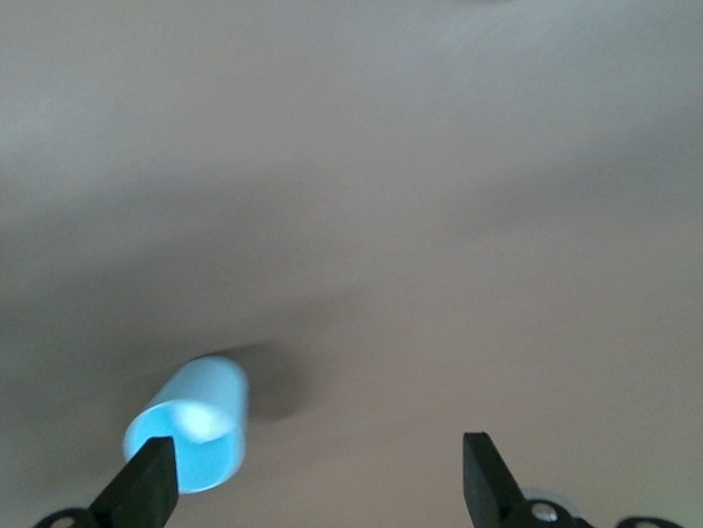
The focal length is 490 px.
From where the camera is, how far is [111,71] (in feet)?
1.108

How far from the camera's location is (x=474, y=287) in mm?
397

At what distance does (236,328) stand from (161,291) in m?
0.066

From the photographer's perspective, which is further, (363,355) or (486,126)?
(363,355)

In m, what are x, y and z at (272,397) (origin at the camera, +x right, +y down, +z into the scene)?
(-0.068, 0.116, 0.425)

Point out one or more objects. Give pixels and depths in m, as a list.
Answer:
- blue cup [193,426]: 0.383 m

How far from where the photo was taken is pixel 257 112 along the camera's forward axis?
1.148 ft

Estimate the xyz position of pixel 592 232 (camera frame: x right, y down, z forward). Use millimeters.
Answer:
(192, -25, 385)

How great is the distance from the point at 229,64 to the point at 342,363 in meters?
0.249

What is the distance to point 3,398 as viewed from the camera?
1.361 ft

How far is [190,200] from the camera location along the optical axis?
36.8 cm

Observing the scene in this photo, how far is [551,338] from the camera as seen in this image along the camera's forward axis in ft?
1.358

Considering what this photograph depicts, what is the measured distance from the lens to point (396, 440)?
0.443 m

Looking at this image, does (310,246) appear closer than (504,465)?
No

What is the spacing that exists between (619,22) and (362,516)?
470 mm

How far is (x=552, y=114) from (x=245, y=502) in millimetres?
431

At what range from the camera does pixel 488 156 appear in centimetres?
36.4

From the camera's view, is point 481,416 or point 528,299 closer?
point 528,299
